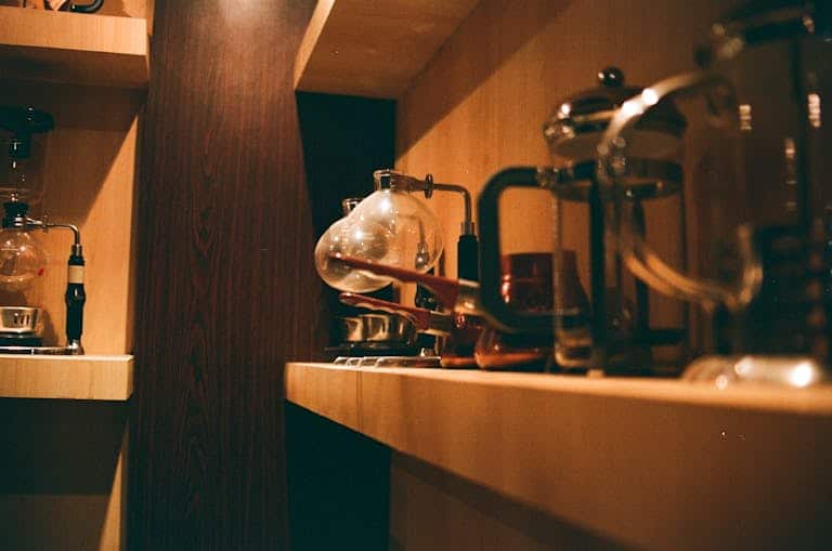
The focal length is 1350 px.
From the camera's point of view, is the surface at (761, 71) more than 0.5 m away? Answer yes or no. Yes
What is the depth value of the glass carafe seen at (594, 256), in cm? It's about 95.8 cm away.
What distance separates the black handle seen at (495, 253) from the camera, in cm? It's roughly 97.6 cm from the lens.
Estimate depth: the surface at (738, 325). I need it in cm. The camera is 77.2 cm from the surface at (738, 325).
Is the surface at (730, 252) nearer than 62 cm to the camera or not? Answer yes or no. No
